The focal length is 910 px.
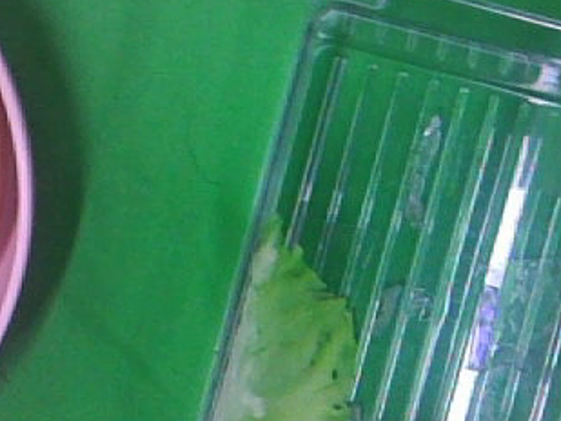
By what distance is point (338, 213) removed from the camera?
31.3cm

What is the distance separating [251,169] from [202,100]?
0.029 m

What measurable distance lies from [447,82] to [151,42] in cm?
10.2

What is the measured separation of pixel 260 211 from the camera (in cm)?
30.6

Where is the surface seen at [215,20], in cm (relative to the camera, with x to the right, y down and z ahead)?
(-2.2, -6.4, 30.6)

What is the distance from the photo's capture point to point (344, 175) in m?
0.312

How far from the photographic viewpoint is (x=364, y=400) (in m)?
0.320

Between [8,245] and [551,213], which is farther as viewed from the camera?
[551,213]

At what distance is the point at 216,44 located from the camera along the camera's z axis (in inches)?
12.06

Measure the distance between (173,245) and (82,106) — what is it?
5.6cm

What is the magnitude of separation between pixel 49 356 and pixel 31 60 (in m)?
0.100

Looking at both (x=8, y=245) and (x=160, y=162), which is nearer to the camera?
(x=8, y=245)

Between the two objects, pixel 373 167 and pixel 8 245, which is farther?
pixel 373 167

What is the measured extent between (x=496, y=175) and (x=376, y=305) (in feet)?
0.204

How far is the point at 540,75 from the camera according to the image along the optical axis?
0.310 meters

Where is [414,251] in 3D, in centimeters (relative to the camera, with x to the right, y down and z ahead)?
(4.7, 1.4, 31.7)

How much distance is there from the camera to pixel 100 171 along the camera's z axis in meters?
0.308

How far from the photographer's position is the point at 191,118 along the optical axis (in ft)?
1.011

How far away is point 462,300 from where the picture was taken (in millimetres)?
319

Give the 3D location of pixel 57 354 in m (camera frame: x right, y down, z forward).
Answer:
(-0.077, 0.050, 0.314)

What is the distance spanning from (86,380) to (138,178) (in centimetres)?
7.2
